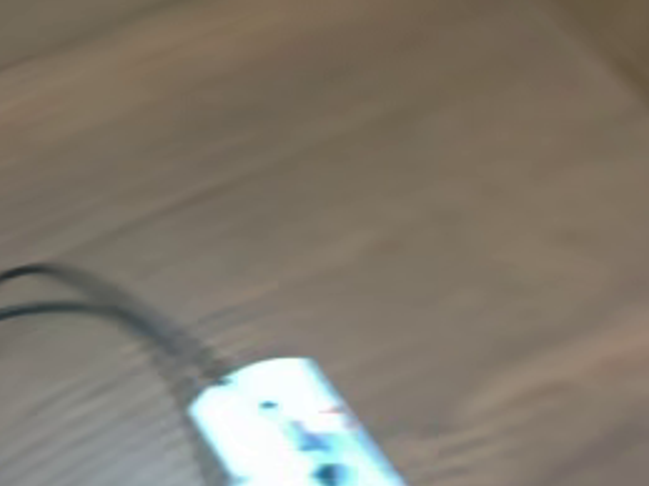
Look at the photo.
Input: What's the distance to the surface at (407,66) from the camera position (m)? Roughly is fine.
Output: 0.59 metres
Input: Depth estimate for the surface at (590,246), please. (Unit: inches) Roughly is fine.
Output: 21 inches
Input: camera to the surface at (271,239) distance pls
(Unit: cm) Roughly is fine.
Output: 52 centimetres
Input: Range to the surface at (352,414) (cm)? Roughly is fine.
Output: 47 centimetres
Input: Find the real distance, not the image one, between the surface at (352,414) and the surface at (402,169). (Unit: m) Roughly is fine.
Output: 0.17 metres
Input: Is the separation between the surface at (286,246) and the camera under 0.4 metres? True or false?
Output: false
